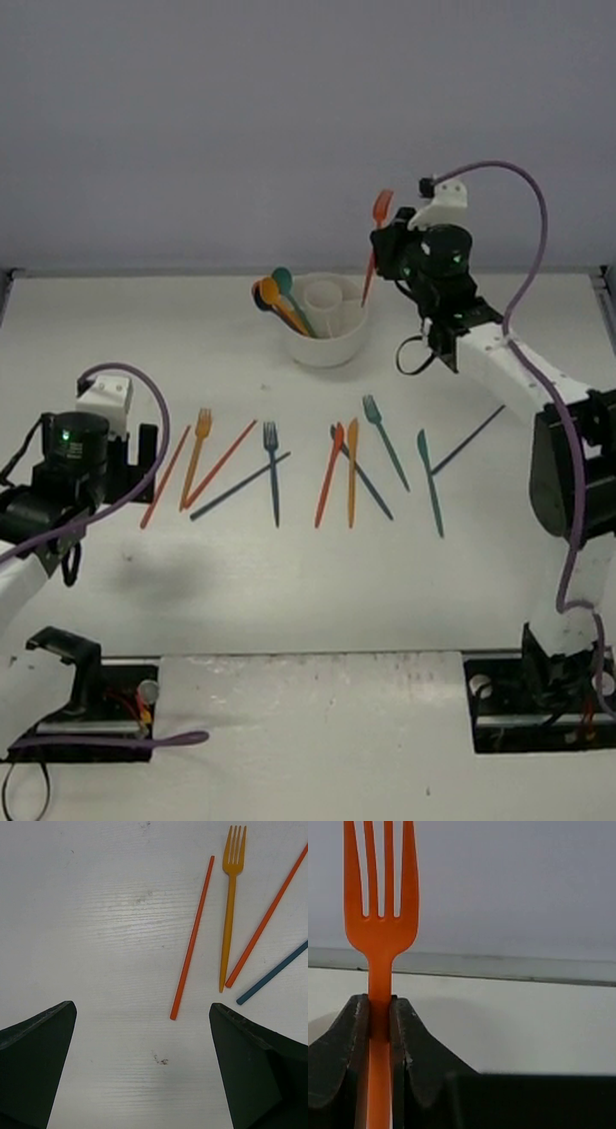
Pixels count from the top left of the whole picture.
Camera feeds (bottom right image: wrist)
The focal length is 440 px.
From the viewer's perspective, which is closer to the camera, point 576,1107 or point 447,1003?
point 576,1107

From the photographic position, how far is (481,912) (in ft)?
1.378

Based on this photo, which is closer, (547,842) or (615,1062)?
(547,842)

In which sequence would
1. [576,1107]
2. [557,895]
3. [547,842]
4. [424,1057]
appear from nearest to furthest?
[576,1107]
[424,1057]
[547,842]
[557,895]

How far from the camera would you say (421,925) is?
450 mm

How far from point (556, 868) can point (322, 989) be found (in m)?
0.272

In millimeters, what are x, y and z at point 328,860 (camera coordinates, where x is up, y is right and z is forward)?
(105, -121, 384)

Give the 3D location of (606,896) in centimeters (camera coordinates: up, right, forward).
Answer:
(6.4, 11.5, 37.9)

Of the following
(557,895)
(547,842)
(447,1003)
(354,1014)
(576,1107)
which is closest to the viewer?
(576,1107)

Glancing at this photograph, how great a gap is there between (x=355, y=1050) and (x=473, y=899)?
32.2cm

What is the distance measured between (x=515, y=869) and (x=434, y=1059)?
0.296m

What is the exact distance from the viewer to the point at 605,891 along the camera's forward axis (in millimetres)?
374

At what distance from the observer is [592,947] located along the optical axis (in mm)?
439

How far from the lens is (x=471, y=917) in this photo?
1.403ft

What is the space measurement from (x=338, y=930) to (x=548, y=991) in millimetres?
232

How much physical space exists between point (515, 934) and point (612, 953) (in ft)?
0.296

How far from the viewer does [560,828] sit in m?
0.323

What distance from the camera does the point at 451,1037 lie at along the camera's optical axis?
16.51 inches

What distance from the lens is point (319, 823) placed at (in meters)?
0.345

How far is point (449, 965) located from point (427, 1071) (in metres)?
0.395

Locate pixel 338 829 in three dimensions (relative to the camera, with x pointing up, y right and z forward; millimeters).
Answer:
(121, -102, 349)

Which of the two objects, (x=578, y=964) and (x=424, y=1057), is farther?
(x=578, y=964)

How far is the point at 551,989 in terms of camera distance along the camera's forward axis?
16.94 inches
